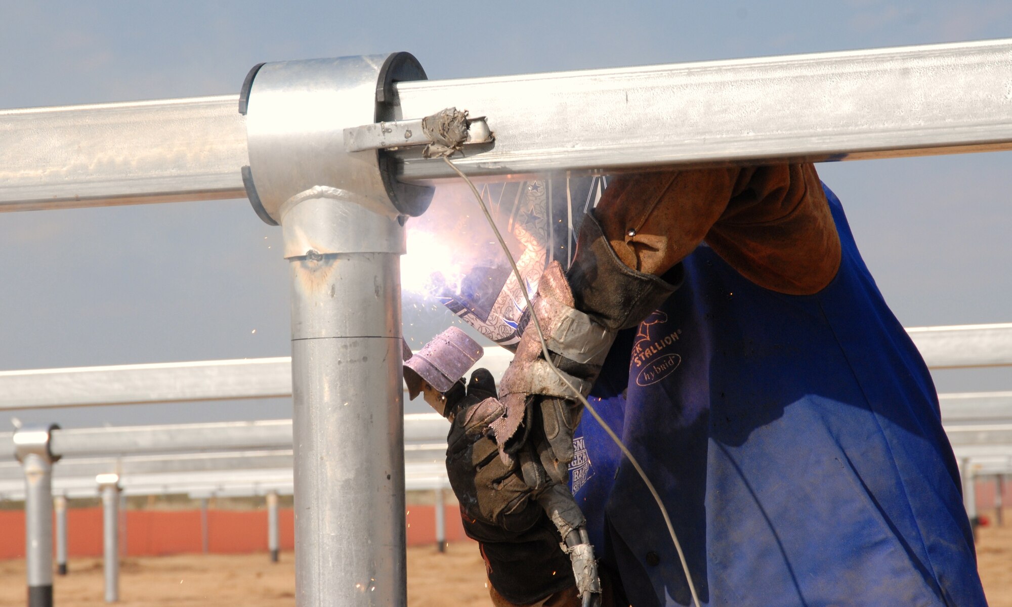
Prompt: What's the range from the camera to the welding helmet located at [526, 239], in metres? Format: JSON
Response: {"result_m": 1.772}

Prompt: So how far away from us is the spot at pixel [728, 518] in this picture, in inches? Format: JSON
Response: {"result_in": 70.1}

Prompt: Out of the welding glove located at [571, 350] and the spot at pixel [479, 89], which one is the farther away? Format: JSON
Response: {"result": "welding glove located at [571, 350]"}

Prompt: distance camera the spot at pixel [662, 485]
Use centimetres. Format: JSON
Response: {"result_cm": 182.8}

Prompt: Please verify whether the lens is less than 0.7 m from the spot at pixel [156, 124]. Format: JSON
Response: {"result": false}

